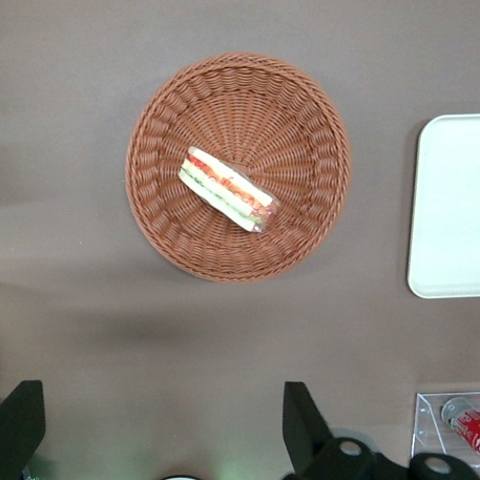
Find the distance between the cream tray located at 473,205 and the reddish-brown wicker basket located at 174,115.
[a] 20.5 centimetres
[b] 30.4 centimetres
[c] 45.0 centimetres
c
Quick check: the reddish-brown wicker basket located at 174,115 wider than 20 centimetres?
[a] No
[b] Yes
b
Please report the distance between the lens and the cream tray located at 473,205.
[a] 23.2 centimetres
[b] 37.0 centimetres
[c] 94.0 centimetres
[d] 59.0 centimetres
d
